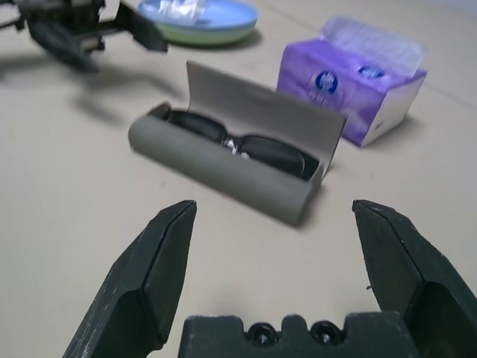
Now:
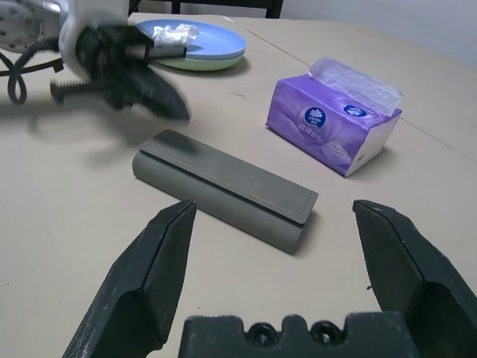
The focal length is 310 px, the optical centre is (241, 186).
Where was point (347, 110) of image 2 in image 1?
[361, 72]
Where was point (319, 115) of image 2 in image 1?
[331, 79]
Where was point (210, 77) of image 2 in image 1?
[220, 50]
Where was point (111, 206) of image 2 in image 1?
[106, 179]
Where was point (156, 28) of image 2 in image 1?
[162, 2]
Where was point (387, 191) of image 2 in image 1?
[408, 161]
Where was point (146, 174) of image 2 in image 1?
[144, 146]
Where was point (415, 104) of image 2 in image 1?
[446, 71]
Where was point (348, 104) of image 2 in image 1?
[363, 65]
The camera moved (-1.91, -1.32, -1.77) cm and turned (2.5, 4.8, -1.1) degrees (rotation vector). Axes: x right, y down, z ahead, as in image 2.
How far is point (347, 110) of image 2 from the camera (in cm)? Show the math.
In image 1: (361, 72)
Lens distortion: small
Without the rotation = (361, 72) rotated by (-2.5, -4.8, 1.1) degrees = (332, 92)
Parallax in y = 92 − 110 = -18 px
Pixels from centre = 92 − 186 = -94 px
Depth = (focal length × move down − pixels from centre × move ahead) / parallax = (310 × (-1.32) − (-94) × (-1.77)) / (-18) = (-409.2 − 166.38) / (-18) = -575.58 / (-18) = 32.0 cm
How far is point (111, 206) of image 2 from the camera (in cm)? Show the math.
In image 1: (106, 179)
Lens distortion: small
Without the rotation = (106, 179) rotated by (-2.5, -4.8, 1.1) degrees = (74, 190)
Parallax in x = 74 − 111 = -37 px
Pixels from centre = 74 − 241 = -167 px
Depth = (focal length × move right − pixels from centre × move ahead) / parallax = (310 × (-1.91) − (-167) × (-1.77)) / (-37) = (-592.1 − 295.59) / (-37) = -887.69 / (-37) = 24.0 cm
